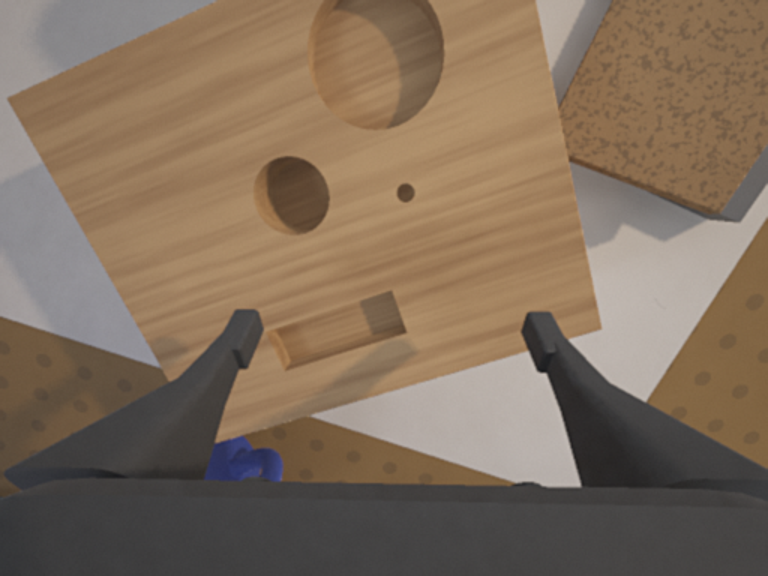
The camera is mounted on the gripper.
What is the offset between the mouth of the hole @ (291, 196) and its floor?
2 centimetres.
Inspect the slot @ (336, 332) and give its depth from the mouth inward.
1 centimetre.
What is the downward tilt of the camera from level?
74°.
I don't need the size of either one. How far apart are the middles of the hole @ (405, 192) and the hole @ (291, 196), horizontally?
4 centimetres.
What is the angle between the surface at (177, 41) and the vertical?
90°.
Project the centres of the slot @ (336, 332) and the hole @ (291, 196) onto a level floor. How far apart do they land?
5 centimetres.
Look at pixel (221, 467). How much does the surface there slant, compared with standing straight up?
0°.
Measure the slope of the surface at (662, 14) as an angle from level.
16°.
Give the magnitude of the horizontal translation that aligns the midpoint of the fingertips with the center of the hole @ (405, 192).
4 centimetres.
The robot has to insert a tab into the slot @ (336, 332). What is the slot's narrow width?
2 centimetres.
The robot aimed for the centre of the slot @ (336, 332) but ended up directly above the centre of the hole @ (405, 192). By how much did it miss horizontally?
6 centimetres.
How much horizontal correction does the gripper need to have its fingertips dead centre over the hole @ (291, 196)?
5 centimetres.
